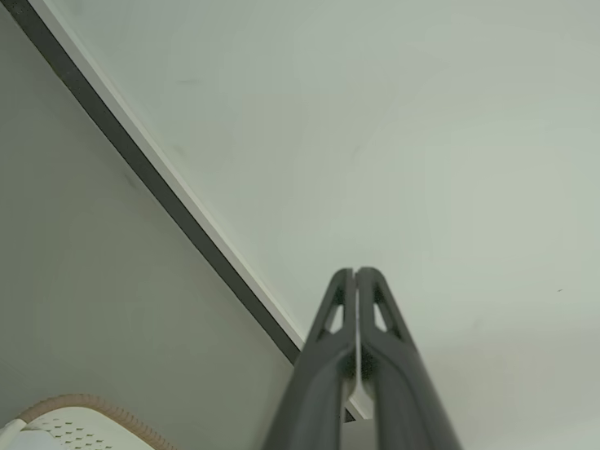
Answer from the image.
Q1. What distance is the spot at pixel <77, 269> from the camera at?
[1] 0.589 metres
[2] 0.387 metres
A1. [1] 0.589 metres

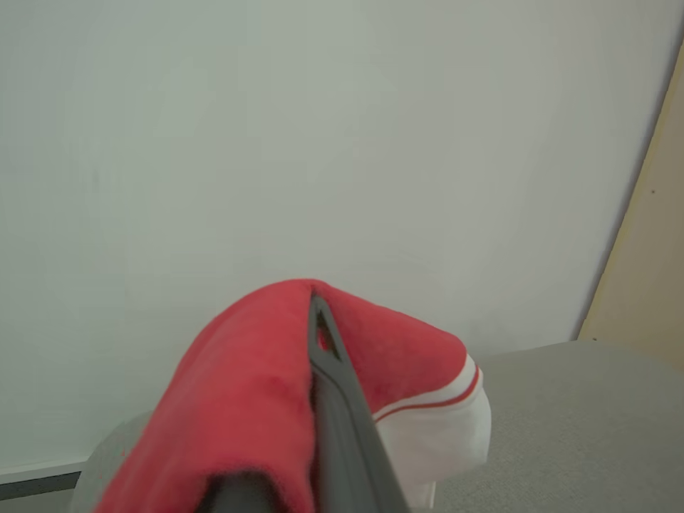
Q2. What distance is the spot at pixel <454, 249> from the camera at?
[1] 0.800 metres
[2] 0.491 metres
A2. [1] 0.800 metres

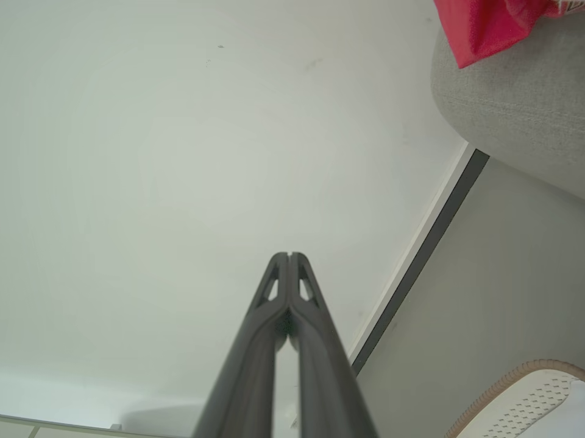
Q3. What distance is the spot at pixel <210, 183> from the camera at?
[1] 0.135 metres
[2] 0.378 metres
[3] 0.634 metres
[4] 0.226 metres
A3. [3] 0.634 metres

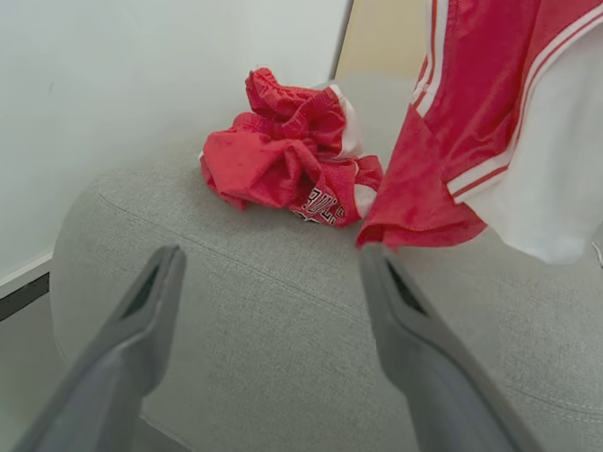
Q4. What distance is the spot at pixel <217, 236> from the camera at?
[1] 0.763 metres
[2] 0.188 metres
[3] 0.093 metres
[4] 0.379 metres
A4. [4] 0.379 metres

